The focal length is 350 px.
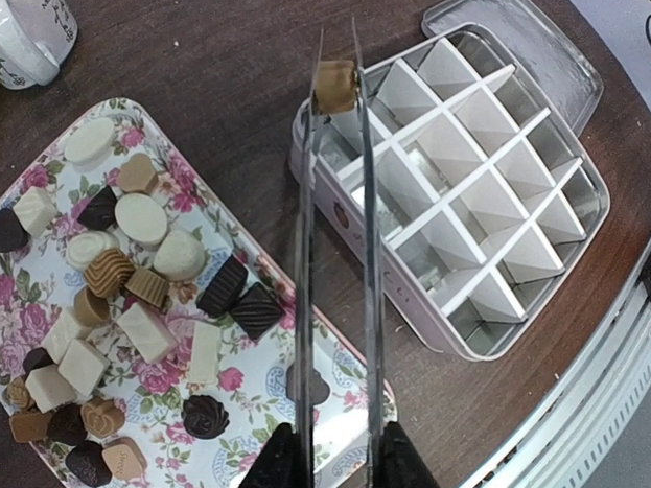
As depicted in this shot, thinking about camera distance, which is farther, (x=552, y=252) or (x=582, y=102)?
(x=582, y=102)

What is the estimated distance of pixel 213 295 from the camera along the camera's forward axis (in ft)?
0.612

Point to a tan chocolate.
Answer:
[334,86]

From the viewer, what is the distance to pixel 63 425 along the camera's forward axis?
0.159m

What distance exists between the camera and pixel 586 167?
21.8 cm

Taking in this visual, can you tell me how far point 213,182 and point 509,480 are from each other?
0.329 meters

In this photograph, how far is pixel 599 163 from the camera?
0.289m

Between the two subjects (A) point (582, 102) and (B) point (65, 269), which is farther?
(A) point (582, 102)

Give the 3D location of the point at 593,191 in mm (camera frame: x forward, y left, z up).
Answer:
(223, -212, 44)

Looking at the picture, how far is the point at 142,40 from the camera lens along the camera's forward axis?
23.4 cm

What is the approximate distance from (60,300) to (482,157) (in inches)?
11.47

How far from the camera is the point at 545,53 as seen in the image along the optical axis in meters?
0.298

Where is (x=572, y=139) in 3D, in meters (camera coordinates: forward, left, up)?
(0.217, -0.189, 0.082)

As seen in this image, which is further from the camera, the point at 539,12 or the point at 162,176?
the point at 539,12

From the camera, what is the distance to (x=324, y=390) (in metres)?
0.192

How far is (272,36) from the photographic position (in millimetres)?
250

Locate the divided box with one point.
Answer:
(409,308)

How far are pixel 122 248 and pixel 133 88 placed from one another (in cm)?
12.6

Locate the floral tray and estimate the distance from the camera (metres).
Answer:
(257, 390), 0.200 metres

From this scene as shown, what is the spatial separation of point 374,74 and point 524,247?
0.152 meters
